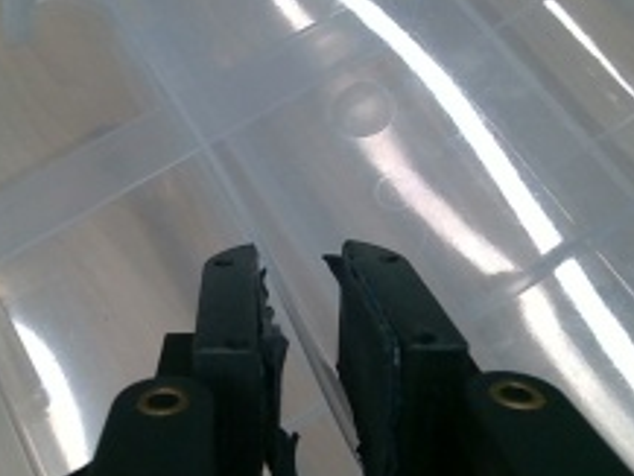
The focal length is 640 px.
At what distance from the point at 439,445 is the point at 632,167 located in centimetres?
28.4

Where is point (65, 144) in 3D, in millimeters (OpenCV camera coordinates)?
(-133, -49, 324)

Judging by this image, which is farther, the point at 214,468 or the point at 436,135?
the point at 436,135

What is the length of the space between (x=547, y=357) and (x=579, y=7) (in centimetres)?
19.0

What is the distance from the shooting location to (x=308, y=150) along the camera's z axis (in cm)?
32.1

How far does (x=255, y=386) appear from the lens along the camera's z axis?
0.075m

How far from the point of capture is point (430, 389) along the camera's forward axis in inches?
2.97

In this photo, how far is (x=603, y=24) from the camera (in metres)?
0.349

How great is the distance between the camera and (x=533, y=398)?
0.071 meters

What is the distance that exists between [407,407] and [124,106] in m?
0.294

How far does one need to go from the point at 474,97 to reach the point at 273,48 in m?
0.107

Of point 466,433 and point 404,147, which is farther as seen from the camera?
point 404,147

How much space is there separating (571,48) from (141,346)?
0.865 feet

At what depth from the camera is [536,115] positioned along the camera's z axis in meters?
0.330

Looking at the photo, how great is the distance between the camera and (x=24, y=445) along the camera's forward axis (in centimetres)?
27.0

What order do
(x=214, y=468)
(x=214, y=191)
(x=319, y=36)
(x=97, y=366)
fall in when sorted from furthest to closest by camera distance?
1. (x=319, y=36)
2. (x=214, y=191)
3. (x=97, y=366)
4. (x=214, y=468)

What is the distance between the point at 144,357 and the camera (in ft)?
0.932

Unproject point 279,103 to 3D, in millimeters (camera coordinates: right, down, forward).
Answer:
(-20, -69, 330)

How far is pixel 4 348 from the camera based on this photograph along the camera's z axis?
285 mm

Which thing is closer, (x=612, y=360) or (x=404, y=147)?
(x=612, y=360)

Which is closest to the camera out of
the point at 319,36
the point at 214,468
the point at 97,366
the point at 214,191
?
the point at 214,468

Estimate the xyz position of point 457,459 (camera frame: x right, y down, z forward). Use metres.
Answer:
(0.016, 0.026, 0.077)

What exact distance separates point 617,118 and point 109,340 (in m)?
0.269
